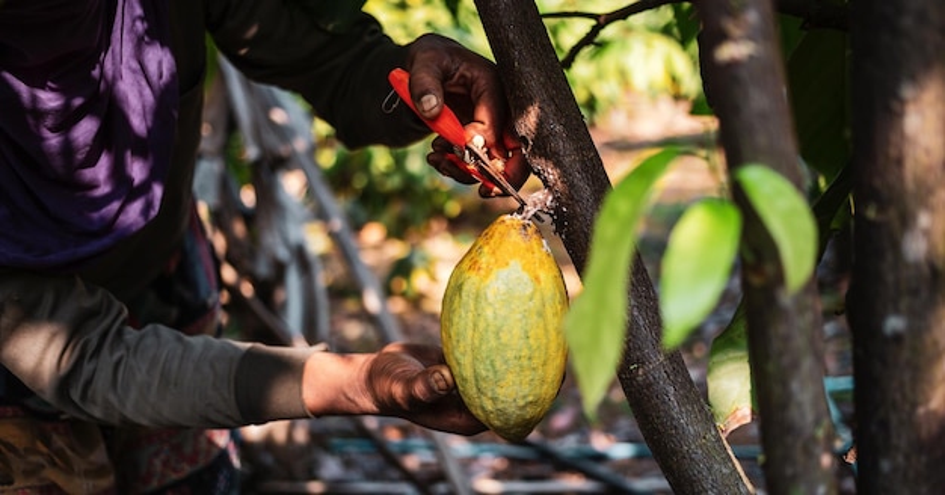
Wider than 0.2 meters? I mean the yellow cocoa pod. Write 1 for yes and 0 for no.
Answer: 0
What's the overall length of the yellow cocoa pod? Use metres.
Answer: about 0.17 meters
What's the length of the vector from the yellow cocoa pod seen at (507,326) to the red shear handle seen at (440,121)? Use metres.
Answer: about 0.24 meters
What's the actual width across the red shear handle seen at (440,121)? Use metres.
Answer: about 0.02 meters
